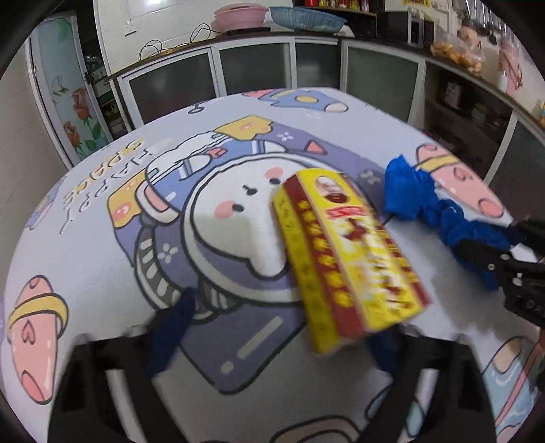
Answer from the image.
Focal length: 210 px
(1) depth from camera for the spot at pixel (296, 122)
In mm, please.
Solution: I'd estimate 271mm.
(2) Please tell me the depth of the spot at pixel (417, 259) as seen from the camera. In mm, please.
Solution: It's about 132mm away.
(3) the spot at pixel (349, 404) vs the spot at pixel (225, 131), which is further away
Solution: Probably the spot at pixel (225, 131).
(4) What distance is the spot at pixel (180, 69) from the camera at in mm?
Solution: It's 746mm away.
